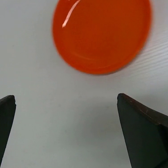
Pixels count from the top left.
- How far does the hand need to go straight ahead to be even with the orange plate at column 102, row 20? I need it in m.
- 0.144 m forward.
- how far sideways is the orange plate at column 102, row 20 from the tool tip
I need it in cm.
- I'd say 5.1 cm right.
